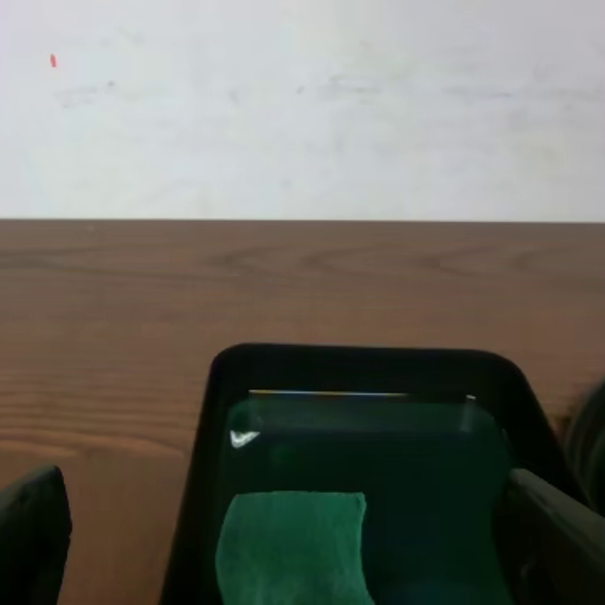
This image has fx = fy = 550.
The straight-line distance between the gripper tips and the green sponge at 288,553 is 6.3 in.
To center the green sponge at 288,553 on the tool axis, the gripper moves 0.1 in to the right and 5.1 in down.
